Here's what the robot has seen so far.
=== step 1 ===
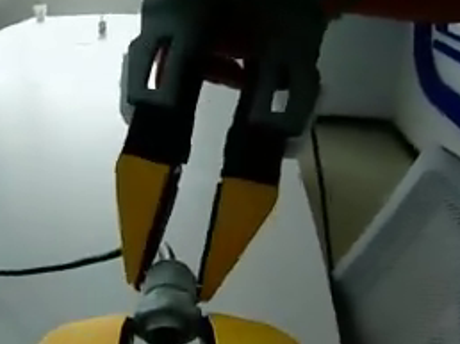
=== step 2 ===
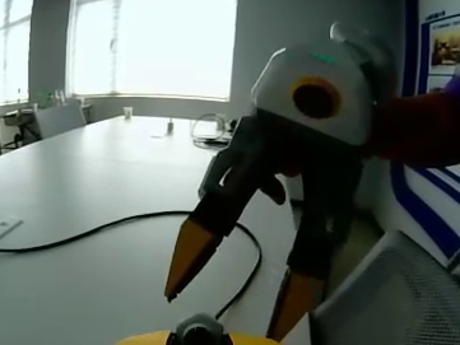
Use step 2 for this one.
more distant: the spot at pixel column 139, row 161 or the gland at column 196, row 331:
spot at pixel column 139, row 161
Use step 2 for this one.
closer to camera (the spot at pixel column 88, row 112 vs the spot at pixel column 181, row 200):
spot at pixel column 181, row 200
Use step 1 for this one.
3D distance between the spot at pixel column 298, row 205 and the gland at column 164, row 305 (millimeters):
374
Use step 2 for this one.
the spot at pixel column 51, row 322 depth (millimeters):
246
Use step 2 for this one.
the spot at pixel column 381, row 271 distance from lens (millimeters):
268
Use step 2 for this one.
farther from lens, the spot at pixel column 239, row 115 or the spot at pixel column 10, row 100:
spot at pixel column 10, row 100
